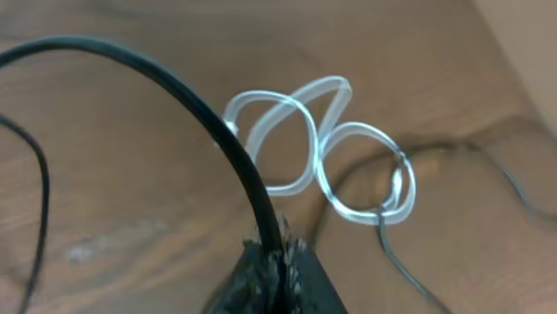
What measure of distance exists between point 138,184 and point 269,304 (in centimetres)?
31.1

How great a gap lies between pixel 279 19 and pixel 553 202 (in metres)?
0.375

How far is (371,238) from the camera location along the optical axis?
0.407m

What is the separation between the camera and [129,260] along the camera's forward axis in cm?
34.3

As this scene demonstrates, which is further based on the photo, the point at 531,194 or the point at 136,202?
the point at 531,194

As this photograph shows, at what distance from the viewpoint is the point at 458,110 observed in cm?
48.6

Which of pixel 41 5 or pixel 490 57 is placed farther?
pixel 490 57

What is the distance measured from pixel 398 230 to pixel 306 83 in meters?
0.176

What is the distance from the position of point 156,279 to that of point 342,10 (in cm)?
35.2

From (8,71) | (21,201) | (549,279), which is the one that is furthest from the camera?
(549,279)

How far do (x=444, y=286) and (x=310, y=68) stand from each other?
0.256 m

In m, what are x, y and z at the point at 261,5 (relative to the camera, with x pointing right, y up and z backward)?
(-0.019, 0.168, -0.455)

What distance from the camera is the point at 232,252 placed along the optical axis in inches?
14.43

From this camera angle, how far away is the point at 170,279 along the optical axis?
0.347 metres

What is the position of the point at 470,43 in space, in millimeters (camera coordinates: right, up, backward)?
(243, 145, -525)

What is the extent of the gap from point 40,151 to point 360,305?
0.310m

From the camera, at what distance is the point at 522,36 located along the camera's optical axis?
0.510 m

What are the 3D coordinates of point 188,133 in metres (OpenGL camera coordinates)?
(-0.084, 0.023, -0.388)

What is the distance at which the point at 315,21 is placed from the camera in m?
0.468

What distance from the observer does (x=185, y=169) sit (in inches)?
14.86

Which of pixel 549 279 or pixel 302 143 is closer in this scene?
pixel 302 143

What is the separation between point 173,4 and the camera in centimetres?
42.4

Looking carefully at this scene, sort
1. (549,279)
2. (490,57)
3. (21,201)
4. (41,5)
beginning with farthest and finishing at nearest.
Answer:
(490,57) → (549,279) → (41,5) → (21,201)
